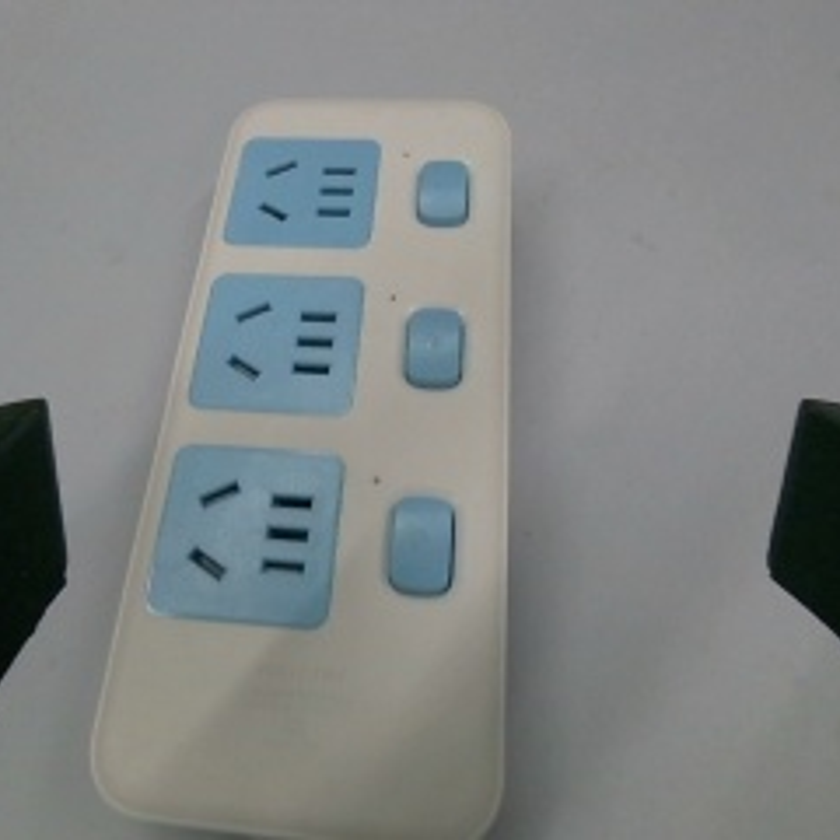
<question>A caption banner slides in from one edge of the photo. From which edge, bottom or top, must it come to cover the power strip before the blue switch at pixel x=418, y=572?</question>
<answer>bottom</answer>
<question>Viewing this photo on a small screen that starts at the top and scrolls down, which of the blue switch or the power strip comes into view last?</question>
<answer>the power strip</answer>
